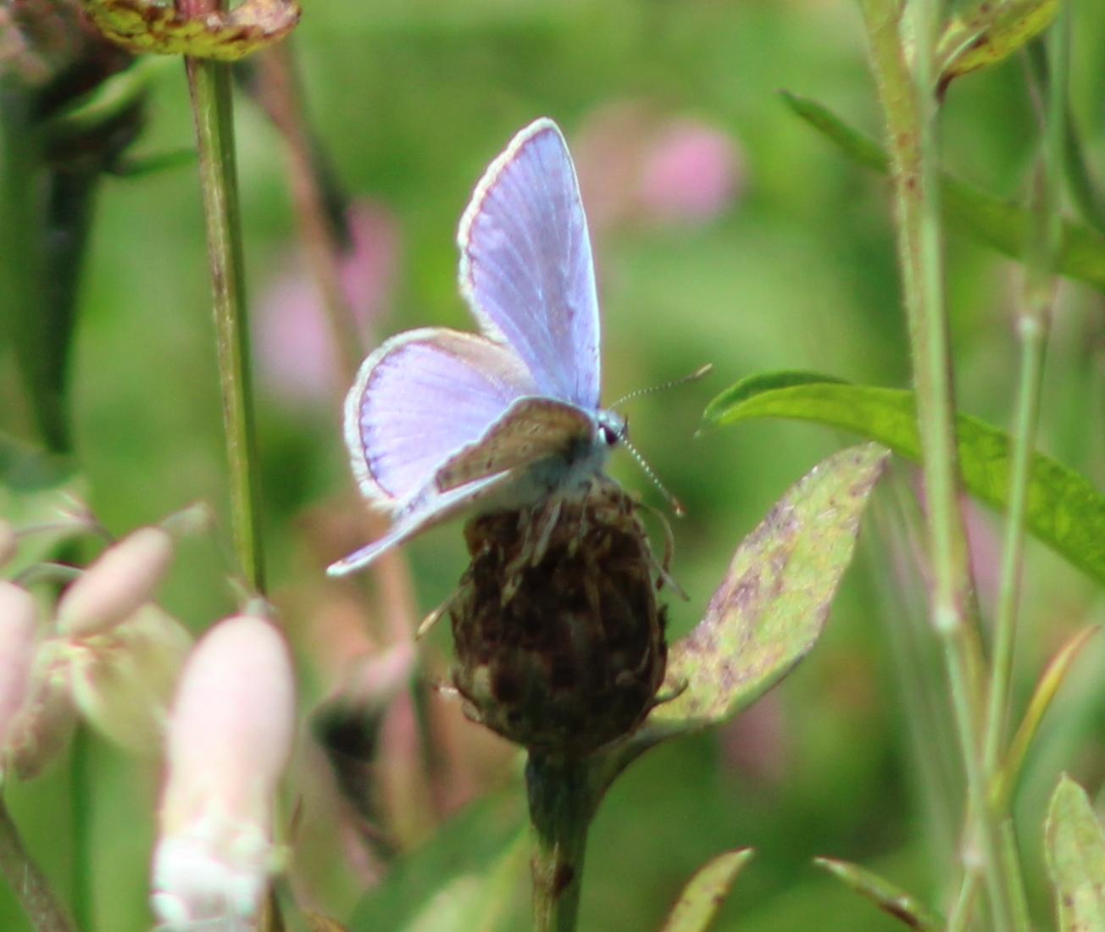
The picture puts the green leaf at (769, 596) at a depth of 16.7 cm.
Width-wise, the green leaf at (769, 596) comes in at 0.7 cm.
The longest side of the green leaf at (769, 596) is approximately 2.3 cm.
